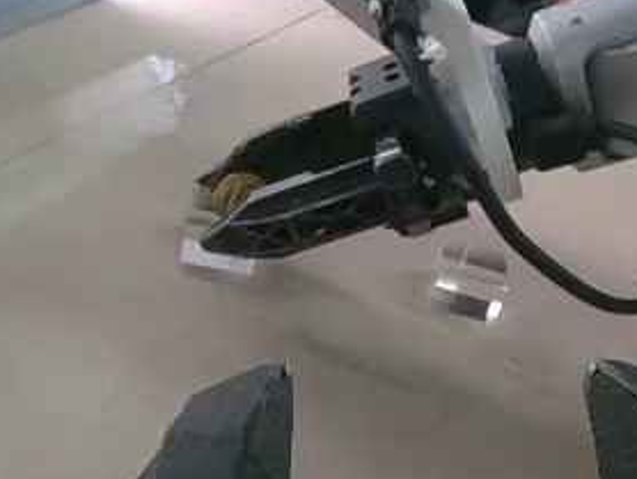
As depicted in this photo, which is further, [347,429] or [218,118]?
[218,118]

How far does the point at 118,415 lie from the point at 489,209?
128 millimetres

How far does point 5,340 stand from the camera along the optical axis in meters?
0.28

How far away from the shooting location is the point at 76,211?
0.35 metres

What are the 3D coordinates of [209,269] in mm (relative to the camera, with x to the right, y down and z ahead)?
(-41, 12, 335)

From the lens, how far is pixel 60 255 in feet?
1.07

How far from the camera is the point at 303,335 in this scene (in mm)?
314

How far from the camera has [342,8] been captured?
0.899 ft

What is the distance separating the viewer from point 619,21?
11.18 inches

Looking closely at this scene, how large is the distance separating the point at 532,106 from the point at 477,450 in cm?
11.1

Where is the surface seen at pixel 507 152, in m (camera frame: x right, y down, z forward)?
(0.058, -0.026, 0.285)

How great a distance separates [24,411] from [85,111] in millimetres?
196

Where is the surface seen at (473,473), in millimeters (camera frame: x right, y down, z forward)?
(47, 73, 276)

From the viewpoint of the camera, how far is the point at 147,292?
0.32m

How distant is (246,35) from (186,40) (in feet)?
0.13

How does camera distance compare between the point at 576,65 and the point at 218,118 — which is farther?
the point at 218,118

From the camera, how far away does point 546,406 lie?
311 mm

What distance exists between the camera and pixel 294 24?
0.57 meters

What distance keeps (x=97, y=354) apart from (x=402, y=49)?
13.0 cm

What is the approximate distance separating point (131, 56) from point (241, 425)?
1.390 ft
